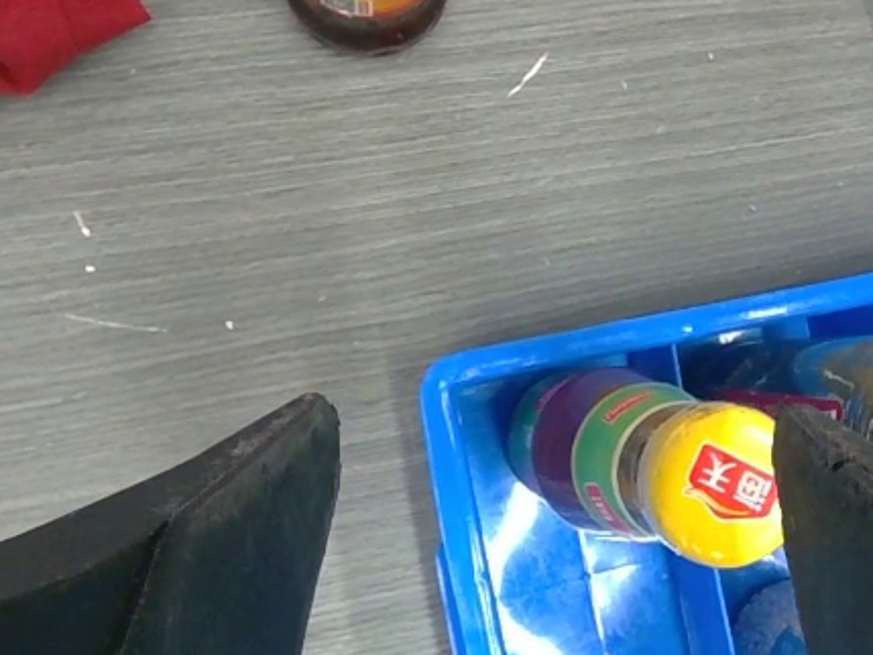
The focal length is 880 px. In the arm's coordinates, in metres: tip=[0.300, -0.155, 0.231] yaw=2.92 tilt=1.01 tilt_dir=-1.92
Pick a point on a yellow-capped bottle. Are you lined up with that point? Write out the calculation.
Yellow-capped bottle: pixel (642, 460)
Going straight down, the gripper lands at: (451, 418)
Gap right in the image ≈ 0.026 m
Gap up in the image ≈ -0.010 m
Image right, in the arm's axes = (cos(yaw), sin(yaw)) = (cos(2.92), sin(2.92)) = (-0.976, 0.220)
Image up, in the arm's axes = (-sin(yaw), cos(yaw)) = (-0.220, -0.976)
Move = gap right * image right + gap up * image up = 0.026 * (-0.976, 0.220) + (-0.010) * (-0.220, -0.976) = (-0.023, 0.015) m
Goal = tip + move = (0.300, -0.155) + (-0.023, 0.015) = (0.277, -0.140) m
Length of the move = sqrt((-0.023)^2 + 0.015^2) = 0.027 m
Lined up (within 0.02 m)? 0.027 >= 0.02, so no
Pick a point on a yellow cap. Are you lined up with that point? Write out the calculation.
Yellow cap: pixel (709, 485)
Going straight down, the gripper lands at: (451, 418)
Gap right in the image ≈ 0.036 m
Gap up in the image ≈ -0.013 m
Image right, in the arm's axes = (cos(yaw), sin(yaw)) = (cos(2.92), sin(2.92)) = (-0.976, 0.220)
Image up, in the arm's axes = (-sin(yaw), cos(yaw)) = (-0.220, -0.976)
Move = gap right * image right + gap up * image up = 0.036 * (-0.976, 0.220) + (-0.013) * (-0.220, -0.976) = (-0.032, 0.021) m
Goal = tip + move = (0.300, -0.155) + (-0.032, 0.021) = (0.268, -0.134) m
Length of the move = sqrt((-0.032)^2 + 0.021^2) = 0.038 m
Lined up (within 0.02 m)? 0.038 >= 0.02, so no
